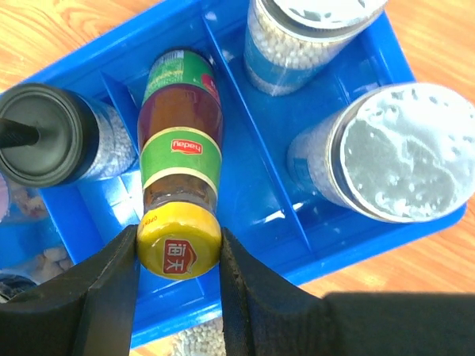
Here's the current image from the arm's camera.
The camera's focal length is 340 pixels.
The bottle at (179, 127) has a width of 4 cm.
